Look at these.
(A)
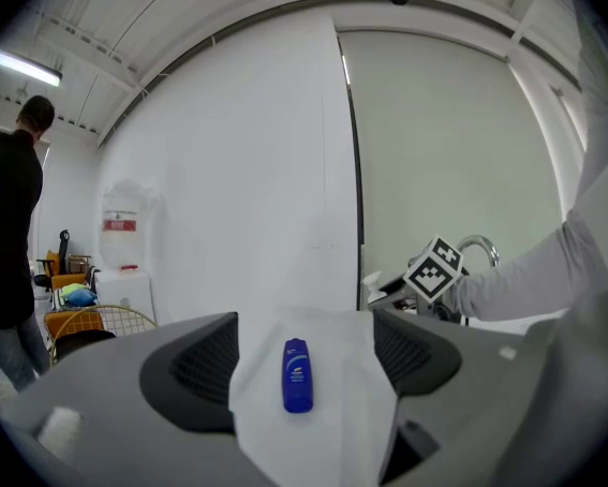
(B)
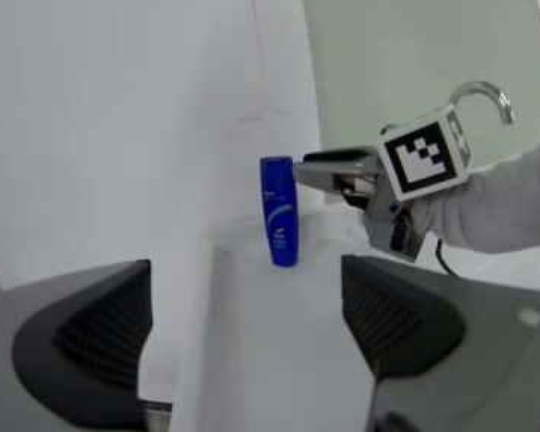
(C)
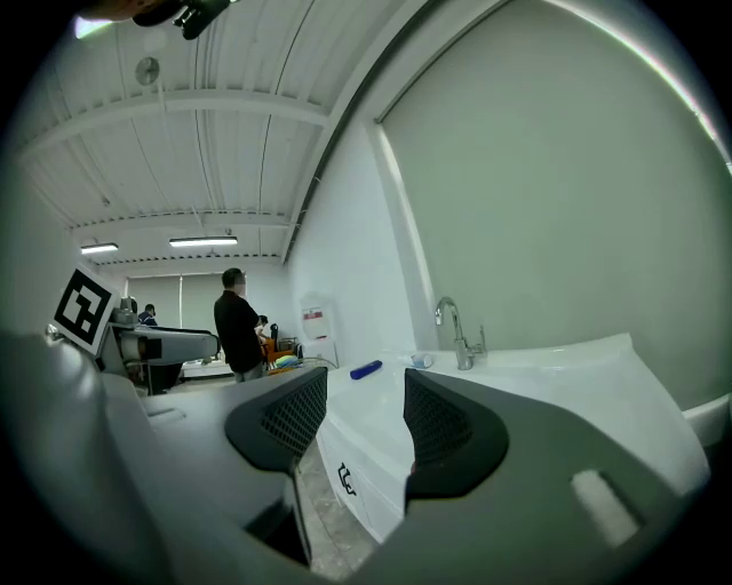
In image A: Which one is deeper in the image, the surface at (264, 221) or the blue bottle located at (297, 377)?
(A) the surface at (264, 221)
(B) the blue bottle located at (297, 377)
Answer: (A)
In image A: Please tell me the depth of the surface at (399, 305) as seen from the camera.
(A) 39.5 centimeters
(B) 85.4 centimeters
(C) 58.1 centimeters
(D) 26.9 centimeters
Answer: (D)
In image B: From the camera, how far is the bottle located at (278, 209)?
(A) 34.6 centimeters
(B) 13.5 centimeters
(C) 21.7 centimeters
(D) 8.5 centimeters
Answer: (A)
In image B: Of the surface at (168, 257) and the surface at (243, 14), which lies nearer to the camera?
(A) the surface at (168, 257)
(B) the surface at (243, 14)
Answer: (B)
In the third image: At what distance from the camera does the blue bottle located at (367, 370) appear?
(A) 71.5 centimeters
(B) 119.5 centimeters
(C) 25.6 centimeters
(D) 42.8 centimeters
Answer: (A)
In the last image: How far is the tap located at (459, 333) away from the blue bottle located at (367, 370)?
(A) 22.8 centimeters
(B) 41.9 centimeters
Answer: (B)
